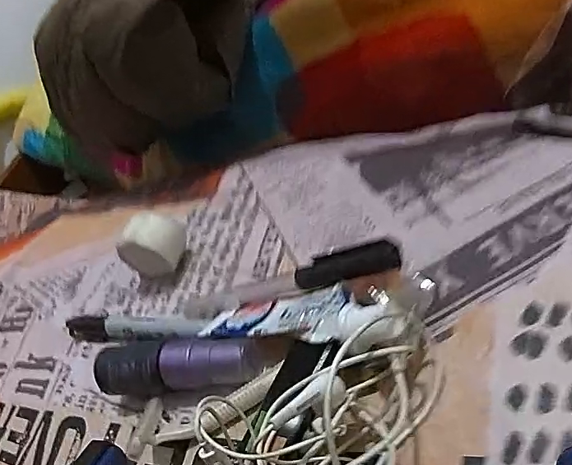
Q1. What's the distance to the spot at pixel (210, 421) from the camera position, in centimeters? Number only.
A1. 20.8

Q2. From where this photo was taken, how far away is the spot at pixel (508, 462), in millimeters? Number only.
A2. 145

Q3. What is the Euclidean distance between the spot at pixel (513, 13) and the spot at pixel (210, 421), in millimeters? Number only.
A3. 297

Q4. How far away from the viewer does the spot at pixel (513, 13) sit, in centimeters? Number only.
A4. 28.3

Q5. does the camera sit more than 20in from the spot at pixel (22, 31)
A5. yes

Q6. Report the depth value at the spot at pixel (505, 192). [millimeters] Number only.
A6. 224

